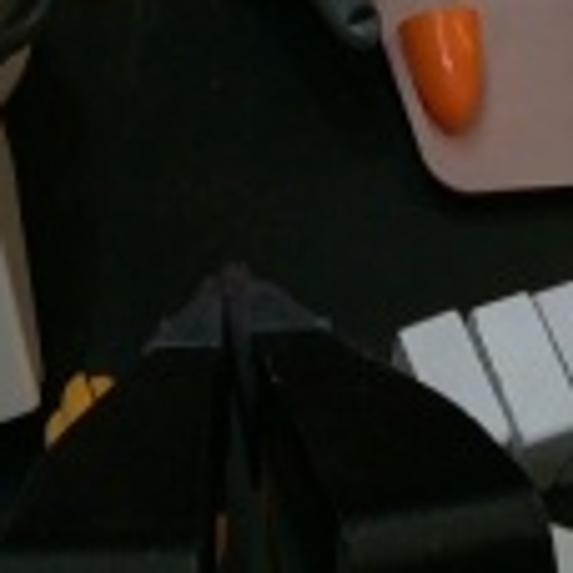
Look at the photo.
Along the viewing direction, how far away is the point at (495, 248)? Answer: 31.5 cm
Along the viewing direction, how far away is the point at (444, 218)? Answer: 32.0 cm
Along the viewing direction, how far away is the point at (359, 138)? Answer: 33.7 cm
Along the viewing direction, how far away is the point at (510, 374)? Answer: 24.5 cm
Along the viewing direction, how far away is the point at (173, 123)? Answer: 33.9 cm
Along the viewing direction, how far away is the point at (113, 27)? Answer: 36.4 cm
